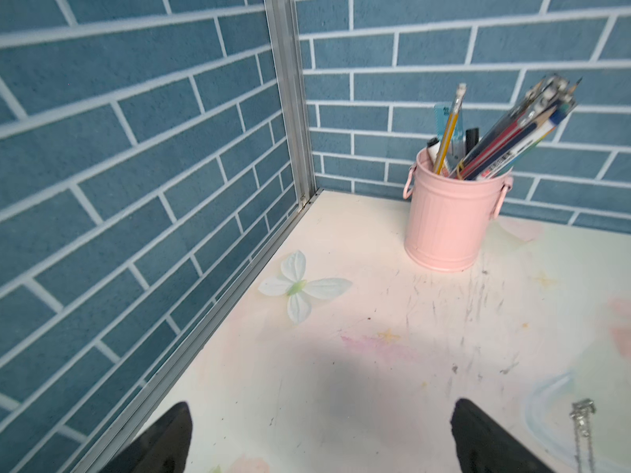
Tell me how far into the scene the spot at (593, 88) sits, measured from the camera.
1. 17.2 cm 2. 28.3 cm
2
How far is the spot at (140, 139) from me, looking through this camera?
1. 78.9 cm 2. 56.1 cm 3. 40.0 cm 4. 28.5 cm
4
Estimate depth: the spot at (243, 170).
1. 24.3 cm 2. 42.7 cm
2
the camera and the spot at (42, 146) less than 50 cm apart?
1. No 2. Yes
2
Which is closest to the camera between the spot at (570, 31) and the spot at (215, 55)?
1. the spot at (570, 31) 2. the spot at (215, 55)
1
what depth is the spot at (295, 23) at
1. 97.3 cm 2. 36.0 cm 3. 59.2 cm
2
